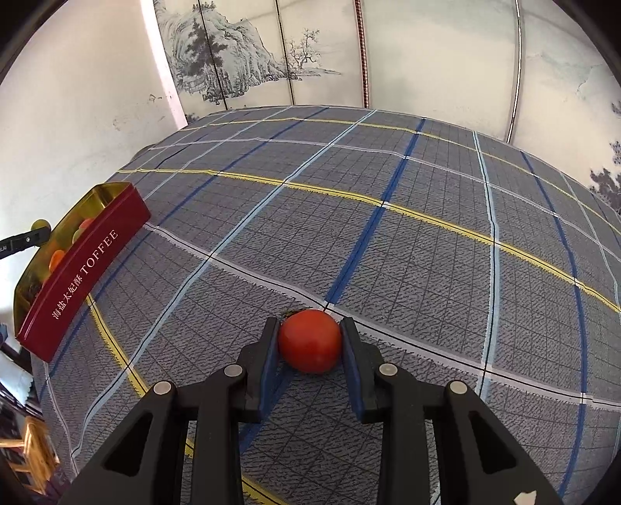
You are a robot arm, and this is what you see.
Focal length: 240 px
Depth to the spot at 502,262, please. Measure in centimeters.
14 centimeters
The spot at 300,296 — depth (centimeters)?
15 centimeters
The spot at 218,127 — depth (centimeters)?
46 centimeters
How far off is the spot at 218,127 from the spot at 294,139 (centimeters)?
27 centimeters
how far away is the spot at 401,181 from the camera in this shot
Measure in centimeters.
22 centimeters
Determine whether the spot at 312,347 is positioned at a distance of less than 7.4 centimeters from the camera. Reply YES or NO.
NO
